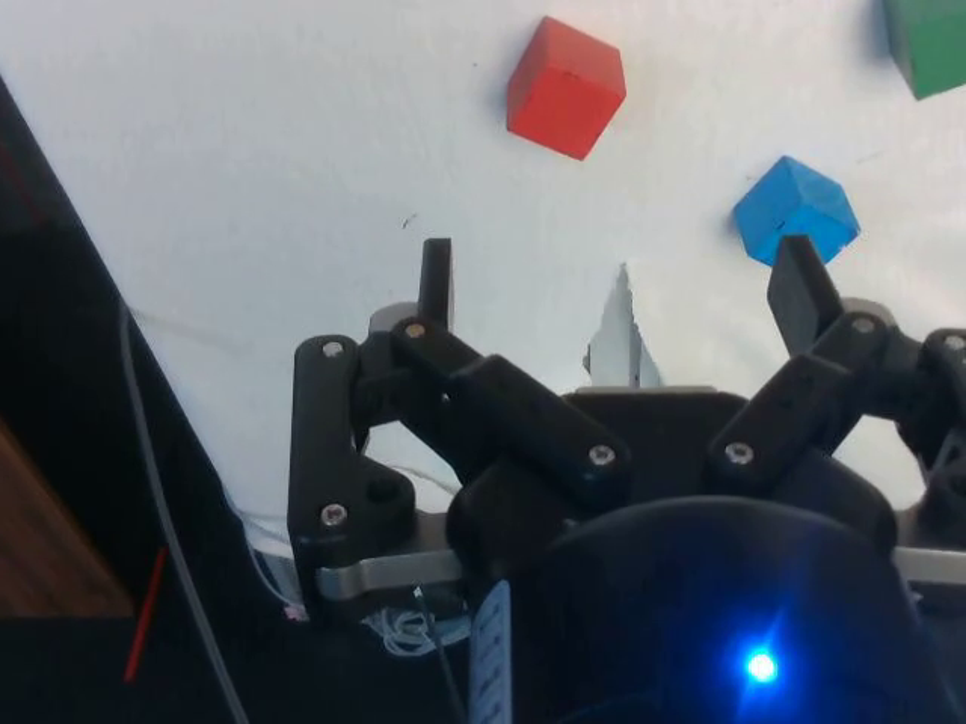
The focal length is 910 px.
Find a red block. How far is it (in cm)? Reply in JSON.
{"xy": [566, 85], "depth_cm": 49.5}
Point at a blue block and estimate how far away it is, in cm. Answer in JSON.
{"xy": [796, 208], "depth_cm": 55.9}
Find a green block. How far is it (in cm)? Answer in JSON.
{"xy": [929, 42], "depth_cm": 47.5}
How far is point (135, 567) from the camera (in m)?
1.20
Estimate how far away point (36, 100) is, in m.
0.57
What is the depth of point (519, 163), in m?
0.59
